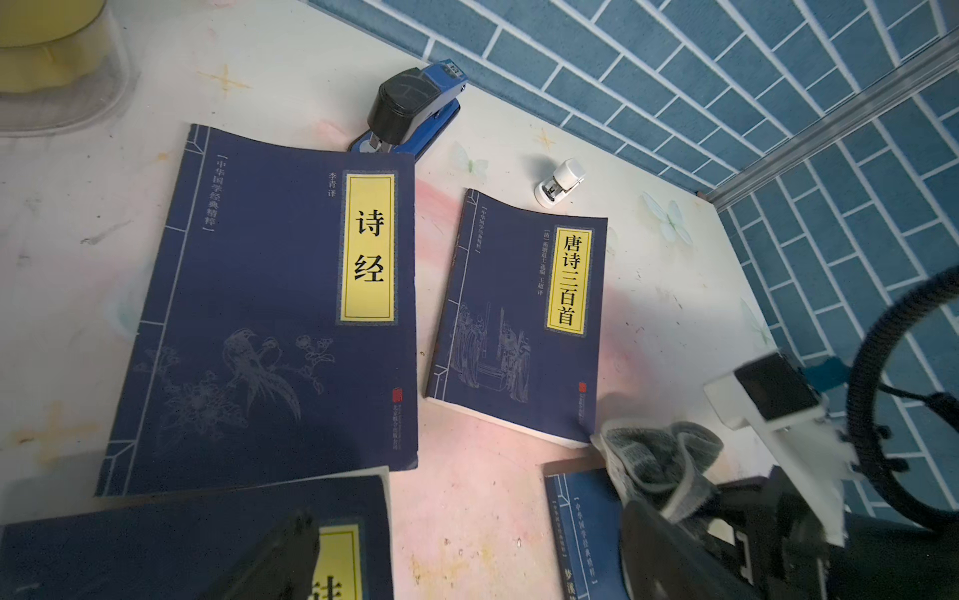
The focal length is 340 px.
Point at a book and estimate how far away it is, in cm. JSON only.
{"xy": [514, 369], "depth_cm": 25.0}
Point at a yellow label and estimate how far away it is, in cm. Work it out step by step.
Position in the image: (574, 240)
Endpoints: (565, 332), (573, 229)
Span in pixels = sqrt((573 - 565)^2 + (332 - 229)^2) = 103 px
True span: about 8.9 cm
Depth = focal length * true span / span in pixels = 340 * 8.9 / 103 = 29.4 cm
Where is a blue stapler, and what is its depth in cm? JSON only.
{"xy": [414, 109], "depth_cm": 21.8}
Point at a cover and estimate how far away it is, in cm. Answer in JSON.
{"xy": [158, 551], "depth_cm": 11.0}
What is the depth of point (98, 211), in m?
0.17
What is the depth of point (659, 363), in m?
0.36
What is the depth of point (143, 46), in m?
0.20
